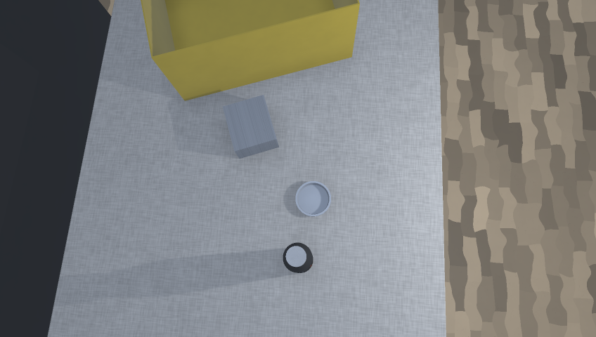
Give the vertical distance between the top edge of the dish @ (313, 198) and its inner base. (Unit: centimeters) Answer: 0.9 centimeters
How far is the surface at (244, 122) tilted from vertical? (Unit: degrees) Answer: 90°
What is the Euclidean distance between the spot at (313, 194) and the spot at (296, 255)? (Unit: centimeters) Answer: 18.4 centimeters
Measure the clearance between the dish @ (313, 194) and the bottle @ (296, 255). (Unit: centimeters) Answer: 5.6 centimeters
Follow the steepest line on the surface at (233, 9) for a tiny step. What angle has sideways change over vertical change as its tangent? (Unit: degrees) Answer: 90°
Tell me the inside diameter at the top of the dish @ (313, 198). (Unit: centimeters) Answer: 5.9 centimeters
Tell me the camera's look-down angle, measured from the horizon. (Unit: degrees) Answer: 75°
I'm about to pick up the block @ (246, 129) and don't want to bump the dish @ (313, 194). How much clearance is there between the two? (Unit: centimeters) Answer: 8.9 centimeters
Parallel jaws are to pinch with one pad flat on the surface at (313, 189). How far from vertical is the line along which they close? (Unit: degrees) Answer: 0°
